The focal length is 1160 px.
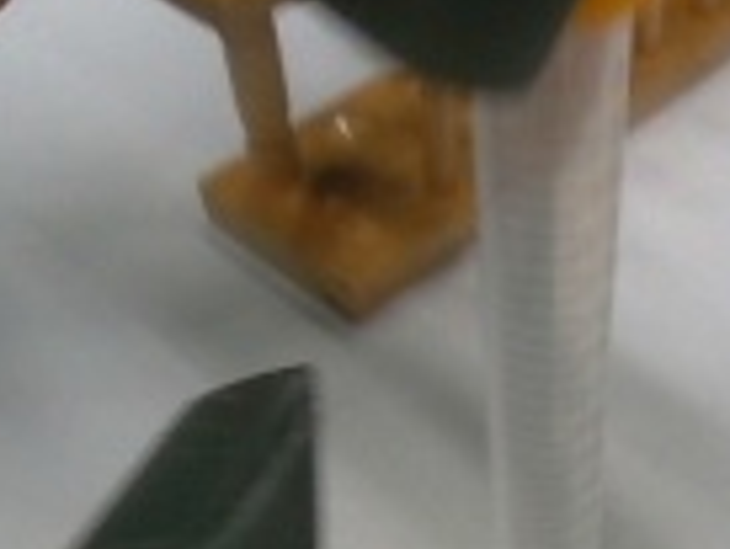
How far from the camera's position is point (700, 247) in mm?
322

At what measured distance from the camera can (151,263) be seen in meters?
0.344

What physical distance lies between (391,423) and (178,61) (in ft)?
0.615

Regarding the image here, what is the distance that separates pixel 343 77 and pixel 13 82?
0.114m

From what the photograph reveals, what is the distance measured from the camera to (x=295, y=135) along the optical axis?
1.159ft

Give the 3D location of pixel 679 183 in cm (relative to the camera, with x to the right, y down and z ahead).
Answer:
(9.5, -2.7, 34.4)

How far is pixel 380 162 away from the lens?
34.1 cm

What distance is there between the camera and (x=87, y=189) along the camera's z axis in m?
0.374

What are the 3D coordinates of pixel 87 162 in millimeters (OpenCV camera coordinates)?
(-85, -34, 384)

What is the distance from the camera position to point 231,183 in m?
0.341

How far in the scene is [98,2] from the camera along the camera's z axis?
45.7cm

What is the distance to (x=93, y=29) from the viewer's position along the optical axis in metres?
0.445

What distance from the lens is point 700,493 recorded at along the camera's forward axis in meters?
0.261

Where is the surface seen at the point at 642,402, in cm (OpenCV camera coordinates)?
(7.0, 3.2, 28.3)
